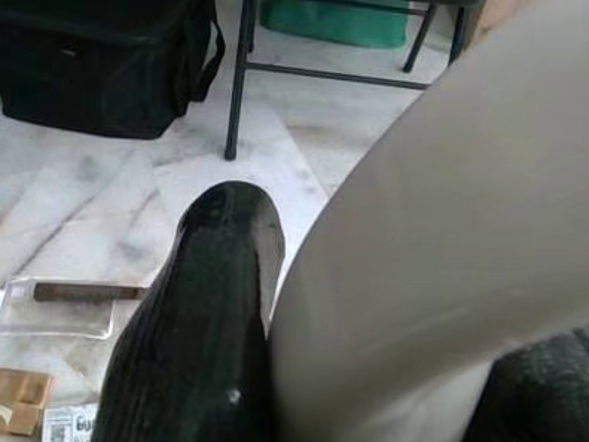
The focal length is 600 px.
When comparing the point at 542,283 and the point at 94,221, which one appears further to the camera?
the point at 94,221

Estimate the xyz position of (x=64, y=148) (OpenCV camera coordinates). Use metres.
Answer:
(-0.418, -0.133, 1.050)

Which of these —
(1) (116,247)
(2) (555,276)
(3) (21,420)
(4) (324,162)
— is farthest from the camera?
(4) (324,162)

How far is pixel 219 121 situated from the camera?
1163 millimetres

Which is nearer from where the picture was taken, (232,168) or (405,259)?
(405,259)

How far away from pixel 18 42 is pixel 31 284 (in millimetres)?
416

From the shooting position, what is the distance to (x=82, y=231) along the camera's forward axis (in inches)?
36.75

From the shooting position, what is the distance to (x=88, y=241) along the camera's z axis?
3.020ft

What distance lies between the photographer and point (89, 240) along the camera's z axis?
3.028 feet

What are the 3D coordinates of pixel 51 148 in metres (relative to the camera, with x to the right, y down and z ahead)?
(-0.441, -0.133, 1.045)

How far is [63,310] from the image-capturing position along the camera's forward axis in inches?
32.86

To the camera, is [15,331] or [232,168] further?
[232,168]

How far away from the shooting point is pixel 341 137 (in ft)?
3.864

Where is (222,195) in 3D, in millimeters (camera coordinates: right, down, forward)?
(-11, -4, 93)

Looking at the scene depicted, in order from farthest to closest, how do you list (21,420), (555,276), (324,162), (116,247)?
(324,162) > (116,247) > (21,420) > (555,276)

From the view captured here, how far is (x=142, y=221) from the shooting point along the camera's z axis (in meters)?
0.965

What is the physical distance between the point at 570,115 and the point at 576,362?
0.027 metres

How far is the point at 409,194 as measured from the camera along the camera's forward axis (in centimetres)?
6.2

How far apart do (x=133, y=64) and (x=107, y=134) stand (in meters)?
0.163

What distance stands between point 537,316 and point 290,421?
0.026m

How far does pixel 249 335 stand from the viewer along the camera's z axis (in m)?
0.063

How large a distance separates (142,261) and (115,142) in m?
0.282

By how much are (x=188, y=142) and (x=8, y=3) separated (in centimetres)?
38.2
